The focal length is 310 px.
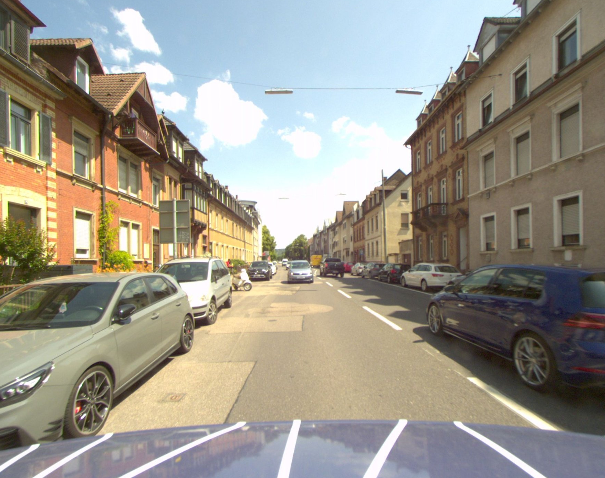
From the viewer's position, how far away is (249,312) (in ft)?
32.9

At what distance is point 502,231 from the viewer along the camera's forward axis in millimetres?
15581

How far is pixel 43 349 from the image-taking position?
2822mm

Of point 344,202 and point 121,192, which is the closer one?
point 121,192

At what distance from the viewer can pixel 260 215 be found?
7448 centimetres

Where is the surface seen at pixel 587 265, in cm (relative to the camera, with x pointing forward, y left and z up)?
(1106, -991, -94)

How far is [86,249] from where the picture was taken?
13.1m

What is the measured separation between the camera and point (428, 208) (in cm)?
2486

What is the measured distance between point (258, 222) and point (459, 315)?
66.3 meters

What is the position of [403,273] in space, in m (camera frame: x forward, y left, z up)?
(18.28, -5.87, -2.09)

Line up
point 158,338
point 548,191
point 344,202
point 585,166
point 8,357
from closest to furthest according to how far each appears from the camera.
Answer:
point 8,357, point 158,338, point 585,166, point 548,191, point 344,202

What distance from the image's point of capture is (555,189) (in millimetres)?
12567

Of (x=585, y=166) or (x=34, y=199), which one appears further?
(x=585, y=166)

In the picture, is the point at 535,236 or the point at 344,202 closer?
the point at 535,236

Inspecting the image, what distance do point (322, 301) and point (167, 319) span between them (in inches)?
330

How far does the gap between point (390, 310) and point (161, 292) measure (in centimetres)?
744

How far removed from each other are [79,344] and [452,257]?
2139cm

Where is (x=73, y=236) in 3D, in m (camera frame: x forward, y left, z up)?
(12.22, 9.03, 0.09)

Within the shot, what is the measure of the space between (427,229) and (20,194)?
935 inches

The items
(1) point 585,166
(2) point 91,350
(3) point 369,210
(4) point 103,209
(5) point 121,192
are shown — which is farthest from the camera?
(3) point 369,210

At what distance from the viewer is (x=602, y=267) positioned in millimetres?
10482

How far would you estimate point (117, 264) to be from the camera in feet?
46.5

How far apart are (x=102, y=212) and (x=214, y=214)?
18.3 metres
